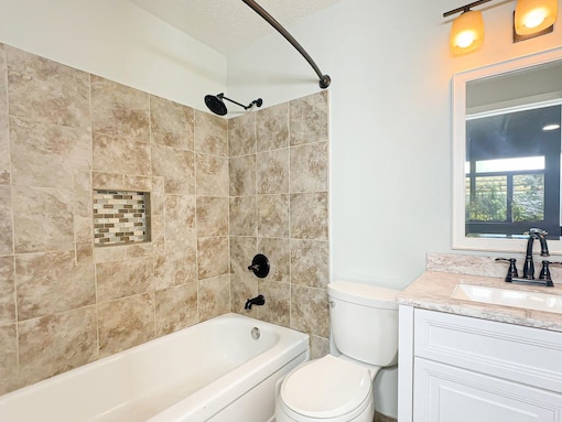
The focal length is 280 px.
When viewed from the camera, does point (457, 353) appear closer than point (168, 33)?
Yes

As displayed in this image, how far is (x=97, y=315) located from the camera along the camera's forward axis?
1634mm

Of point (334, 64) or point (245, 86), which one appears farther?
point (245, 86)

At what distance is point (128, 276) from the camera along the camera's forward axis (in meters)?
1.76

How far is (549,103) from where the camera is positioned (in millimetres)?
1145

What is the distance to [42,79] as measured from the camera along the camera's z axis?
1493 mm

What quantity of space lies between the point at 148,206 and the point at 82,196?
1.16 ft

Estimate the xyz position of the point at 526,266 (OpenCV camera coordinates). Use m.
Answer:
(1.04, 0.23, 1.10)

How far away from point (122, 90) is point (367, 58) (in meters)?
1.41

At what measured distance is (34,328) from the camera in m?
1.44

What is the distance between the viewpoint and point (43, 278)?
1.47 metres

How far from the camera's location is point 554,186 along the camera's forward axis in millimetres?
1123

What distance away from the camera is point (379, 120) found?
156 centimetres

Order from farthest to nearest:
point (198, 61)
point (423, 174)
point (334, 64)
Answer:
point (198, 61), point (334, 64), point (423, 174)

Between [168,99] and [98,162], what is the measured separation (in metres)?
0.61

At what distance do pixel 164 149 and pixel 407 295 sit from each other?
5.48 feet

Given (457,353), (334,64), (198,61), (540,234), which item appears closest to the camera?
(457,353)

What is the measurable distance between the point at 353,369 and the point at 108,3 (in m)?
2.34

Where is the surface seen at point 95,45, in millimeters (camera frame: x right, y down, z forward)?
(-986, -885, 1670)

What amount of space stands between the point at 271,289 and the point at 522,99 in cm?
176

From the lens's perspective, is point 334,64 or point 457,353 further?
point 334,64

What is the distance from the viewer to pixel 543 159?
3.77 feet

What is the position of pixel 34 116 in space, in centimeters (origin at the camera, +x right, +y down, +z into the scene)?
(-114, -44, 147)
